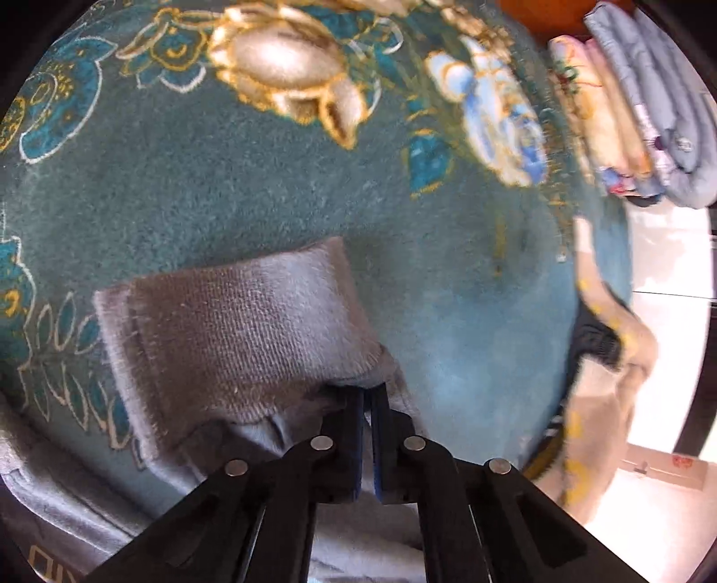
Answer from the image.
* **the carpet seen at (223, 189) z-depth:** 9.4 cm
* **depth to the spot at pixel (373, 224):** 13.0 cm
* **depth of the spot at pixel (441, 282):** 15.6 cm
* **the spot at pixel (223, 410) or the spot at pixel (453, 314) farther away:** the spot at pixel (453, 314)
